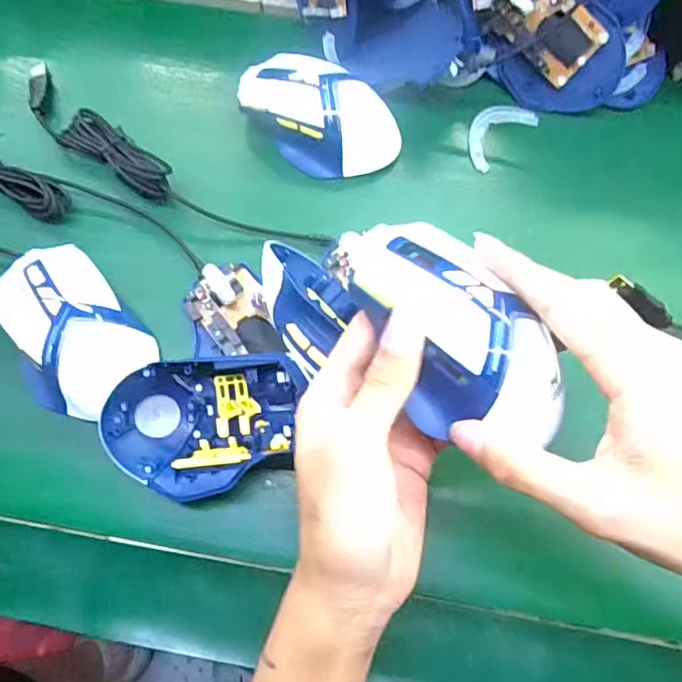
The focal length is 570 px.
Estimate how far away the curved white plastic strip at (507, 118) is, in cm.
42.1
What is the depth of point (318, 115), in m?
0.379
